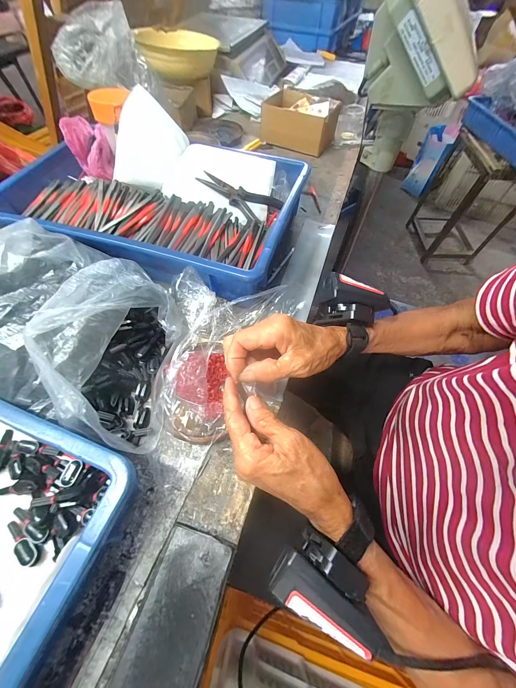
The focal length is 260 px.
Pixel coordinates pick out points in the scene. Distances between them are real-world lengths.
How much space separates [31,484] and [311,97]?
0.83 m

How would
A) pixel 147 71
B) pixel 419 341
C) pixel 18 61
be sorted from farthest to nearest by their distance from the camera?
pixel 18 61 > pixel 147 71 > pixel 419 341

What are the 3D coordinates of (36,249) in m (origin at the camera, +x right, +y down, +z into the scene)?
(-0.218, -0.094, 0.260)

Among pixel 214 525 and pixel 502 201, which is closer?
pixel 214 525

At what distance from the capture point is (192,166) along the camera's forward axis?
0.43 meters

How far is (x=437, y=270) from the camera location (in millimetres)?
1314

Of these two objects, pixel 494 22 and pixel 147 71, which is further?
pixel 494 22

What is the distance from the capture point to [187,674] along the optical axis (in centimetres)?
19.1

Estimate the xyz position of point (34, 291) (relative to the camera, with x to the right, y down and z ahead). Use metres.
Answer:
(-0.214, -0.050, 0.253)

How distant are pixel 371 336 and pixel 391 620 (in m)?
0.23

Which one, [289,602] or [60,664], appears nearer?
[289,602]

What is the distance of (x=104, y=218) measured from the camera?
1.211ft

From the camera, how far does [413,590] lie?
0.20 meters

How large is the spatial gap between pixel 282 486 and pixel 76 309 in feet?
0.75

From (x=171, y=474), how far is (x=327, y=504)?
158 millimetres

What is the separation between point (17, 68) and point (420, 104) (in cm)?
196.8

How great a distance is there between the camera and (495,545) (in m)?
0.18

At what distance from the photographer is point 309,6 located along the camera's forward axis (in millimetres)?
878

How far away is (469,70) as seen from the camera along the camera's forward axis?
323 millimetres

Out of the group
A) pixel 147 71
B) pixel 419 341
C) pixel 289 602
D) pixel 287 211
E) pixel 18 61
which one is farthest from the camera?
pixel 18 61

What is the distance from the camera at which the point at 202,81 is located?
62.4 centimetres

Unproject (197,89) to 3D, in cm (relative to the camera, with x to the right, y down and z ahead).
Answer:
(-14.5, -61.5, 63.6)

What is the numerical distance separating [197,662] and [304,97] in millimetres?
897
